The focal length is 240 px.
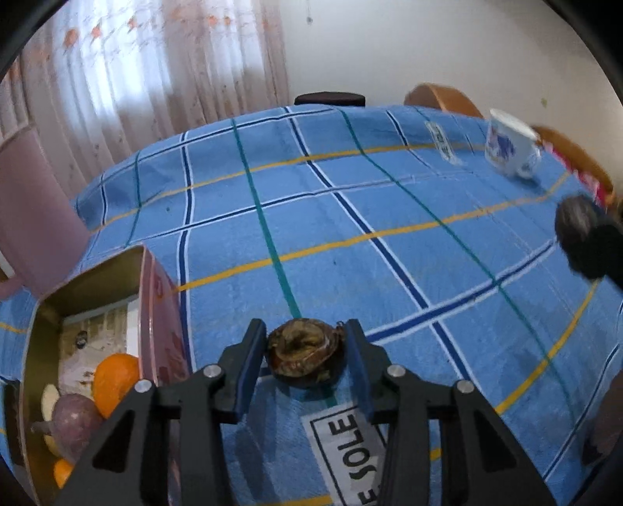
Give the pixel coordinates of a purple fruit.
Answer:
(74, 420)

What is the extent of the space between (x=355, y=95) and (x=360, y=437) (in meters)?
2.297

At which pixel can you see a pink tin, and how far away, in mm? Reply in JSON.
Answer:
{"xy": [162, 311], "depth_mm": 123}

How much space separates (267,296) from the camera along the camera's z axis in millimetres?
158

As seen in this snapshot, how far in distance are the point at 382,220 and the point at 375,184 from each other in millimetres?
67

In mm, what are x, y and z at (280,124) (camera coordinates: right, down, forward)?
(-34, -195, 284)

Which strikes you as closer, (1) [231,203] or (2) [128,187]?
(1) [231,203]

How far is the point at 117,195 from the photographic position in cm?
26.0

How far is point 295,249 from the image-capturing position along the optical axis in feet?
0.604

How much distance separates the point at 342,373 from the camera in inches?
4.67

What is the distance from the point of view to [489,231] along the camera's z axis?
0.604 feet

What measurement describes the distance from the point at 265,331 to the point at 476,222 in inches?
8.85

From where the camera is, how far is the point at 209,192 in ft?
0.843

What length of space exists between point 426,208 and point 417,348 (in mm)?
149

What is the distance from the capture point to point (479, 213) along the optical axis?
0.667 ft

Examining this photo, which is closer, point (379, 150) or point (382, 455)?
point (382, 455)

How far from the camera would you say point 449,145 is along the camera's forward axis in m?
0.308

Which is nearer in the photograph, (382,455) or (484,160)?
(382,455)

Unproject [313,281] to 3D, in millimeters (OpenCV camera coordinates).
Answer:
(6, 10, 163)
